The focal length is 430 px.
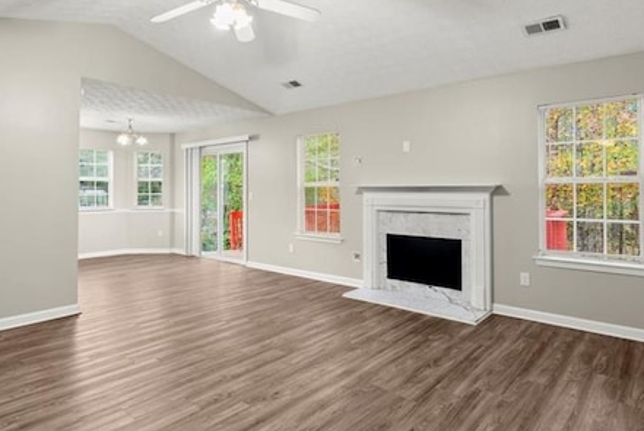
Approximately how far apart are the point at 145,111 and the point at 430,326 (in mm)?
4828

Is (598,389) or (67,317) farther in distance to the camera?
(67,317)

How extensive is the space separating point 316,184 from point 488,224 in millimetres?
2521

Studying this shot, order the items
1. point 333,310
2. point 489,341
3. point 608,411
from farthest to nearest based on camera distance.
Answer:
1. point 333,310
2. point 489,341
3. point 608,411

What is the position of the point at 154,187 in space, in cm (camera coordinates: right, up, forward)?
(-346, 58, 855)

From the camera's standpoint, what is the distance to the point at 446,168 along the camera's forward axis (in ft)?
16.0

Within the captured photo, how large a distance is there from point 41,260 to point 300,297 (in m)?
2.74

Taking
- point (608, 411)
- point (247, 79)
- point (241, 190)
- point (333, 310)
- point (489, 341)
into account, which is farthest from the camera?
point (241, 190)

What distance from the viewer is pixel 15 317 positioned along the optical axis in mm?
3872

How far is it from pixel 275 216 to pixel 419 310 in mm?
2903

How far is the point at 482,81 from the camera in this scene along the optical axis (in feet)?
15.0

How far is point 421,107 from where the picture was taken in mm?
5033

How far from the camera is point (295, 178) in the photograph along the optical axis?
251 inches

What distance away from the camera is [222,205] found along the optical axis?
7.86m

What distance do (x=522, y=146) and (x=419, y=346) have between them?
2.26 metres

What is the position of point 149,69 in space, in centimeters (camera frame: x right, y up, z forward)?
(-201, 170, 476)

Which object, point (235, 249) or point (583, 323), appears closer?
point (583, 323)

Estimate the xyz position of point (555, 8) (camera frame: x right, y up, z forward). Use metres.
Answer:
(1.78, 1.60, 3.30)

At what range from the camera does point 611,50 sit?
12.3ft

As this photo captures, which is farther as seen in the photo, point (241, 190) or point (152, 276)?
point (241, 190)

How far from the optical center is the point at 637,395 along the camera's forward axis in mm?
2828

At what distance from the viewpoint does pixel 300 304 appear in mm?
4799

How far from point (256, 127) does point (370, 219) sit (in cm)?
260
